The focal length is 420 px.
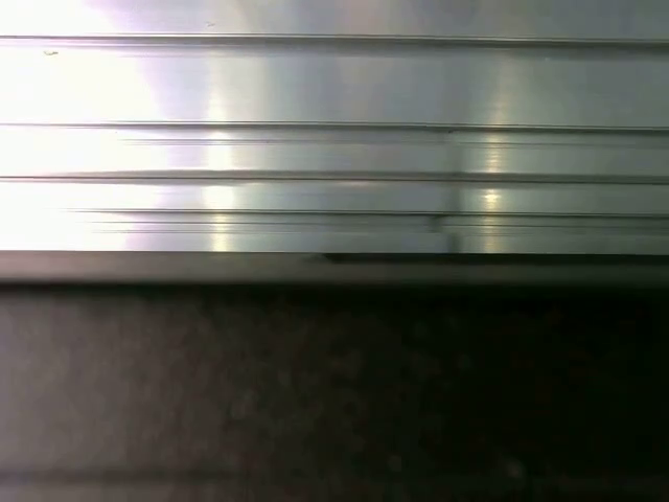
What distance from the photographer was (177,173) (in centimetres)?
19.0

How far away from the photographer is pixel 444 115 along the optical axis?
0.610 feet

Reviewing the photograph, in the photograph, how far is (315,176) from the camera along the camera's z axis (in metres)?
0.190

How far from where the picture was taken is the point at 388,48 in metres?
0.183

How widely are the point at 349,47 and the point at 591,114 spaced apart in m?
0.113

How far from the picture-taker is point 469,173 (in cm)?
18.9

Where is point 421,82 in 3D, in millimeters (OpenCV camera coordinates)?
(40, -79, 184)

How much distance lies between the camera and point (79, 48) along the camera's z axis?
0.184m

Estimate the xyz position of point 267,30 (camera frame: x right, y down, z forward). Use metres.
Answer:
(-0.029, -0.102, 0.183)

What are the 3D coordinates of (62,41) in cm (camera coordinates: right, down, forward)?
(-12.1, -9.8, 18.4)

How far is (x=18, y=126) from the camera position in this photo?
188 mm

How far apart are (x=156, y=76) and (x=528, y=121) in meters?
0.169

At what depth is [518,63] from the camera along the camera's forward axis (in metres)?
0.183

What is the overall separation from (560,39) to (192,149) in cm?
17.2

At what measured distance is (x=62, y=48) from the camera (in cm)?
18.4

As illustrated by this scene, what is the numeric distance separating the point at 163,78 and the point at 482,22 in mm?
145

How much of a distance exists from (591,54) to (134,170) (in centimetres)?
21.2
